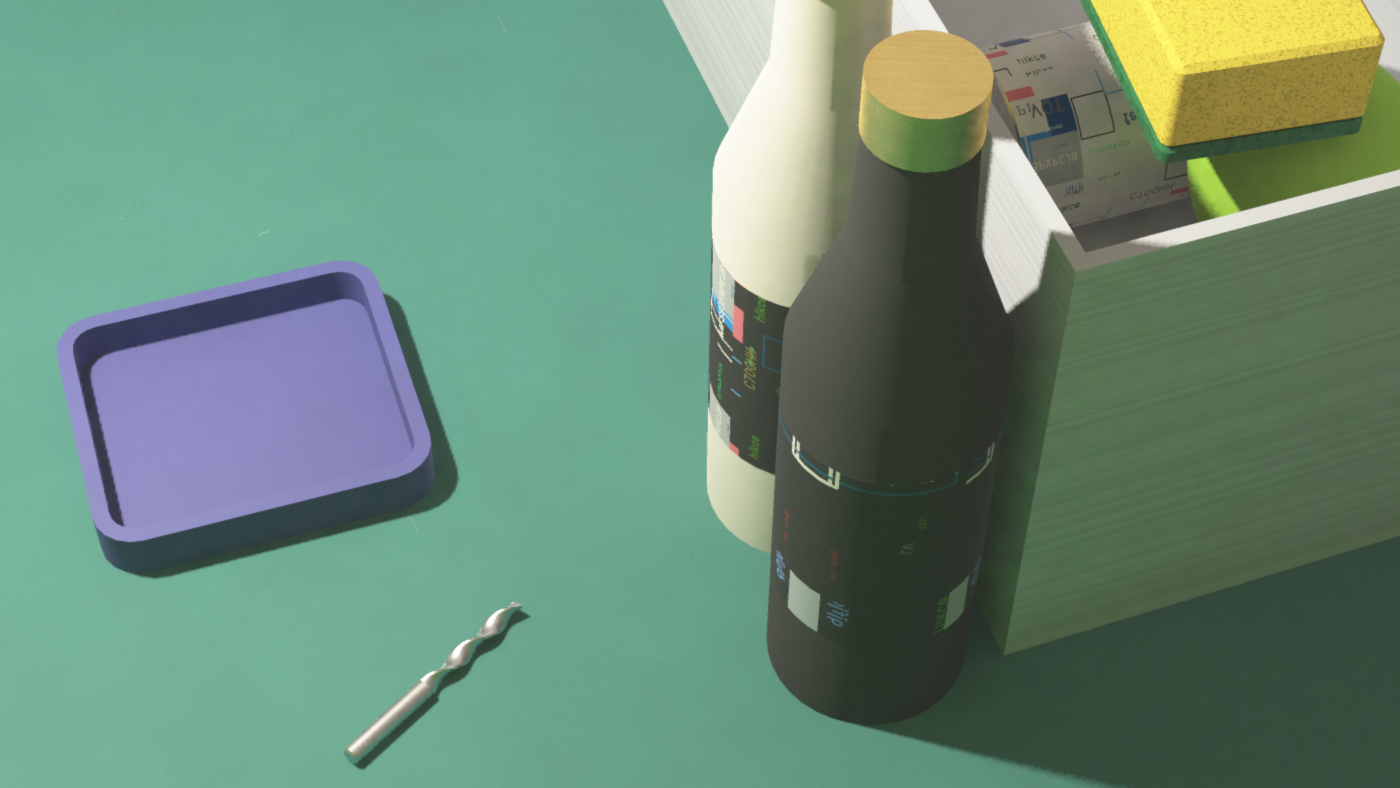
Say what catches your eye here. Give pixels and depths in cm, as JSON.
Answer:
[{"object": "tray", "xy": [243, 416], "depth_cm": 79.6}]

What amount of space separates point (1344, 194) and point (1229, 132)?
92 millimetres

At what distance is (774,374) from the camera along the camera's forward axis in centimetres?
70.2

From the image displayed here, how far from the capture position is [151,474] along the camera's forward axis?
78.1 cm

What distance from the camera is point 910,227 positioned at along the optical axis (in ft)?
1.93

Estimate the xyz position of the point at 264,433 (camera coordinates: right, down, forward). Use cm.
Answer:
(-13.9, 1.3, 79.2)

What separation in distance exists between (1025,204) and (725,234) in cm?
8.8

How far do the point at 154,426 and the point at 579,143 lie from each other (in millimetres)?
188

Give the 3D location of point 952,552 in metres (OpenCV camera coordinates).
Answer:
(0.068, 0.043, 0.672)

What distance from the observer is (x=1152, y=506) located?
710mm

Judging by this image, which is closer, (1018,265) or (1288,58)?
(1018,265)

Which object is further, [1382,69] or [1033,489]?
[1382,69]

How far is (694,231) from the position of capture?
85.5cm

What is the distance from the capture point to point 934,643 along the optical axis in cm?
70.4

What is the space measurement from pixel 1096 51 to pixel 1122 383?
7.56 inches

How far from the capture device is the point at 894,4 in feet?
2.26

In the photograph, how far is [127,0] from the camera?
928mm

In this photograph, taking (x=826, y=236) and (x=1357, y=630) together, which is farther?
(x=1357, y=630)
